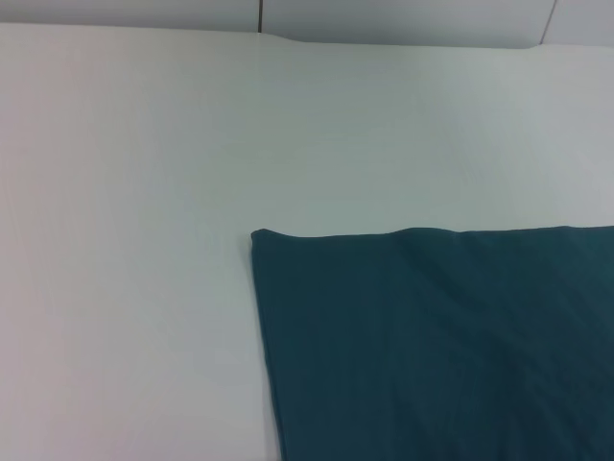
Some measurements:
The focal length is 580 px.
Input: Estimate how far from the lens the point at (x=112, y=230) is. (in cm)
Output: 44.2 cm
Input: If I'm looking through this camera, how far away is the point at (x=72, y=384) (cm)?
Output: 33.9 cm
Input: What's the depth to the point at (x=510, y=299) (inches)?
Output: 16.6 in
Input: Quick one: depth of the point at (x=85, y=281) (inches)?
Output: 15.8 in
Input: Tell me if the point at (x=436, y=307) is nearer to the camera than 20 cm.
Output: no
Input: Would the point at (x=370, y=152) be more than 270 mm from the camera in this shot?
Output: yes
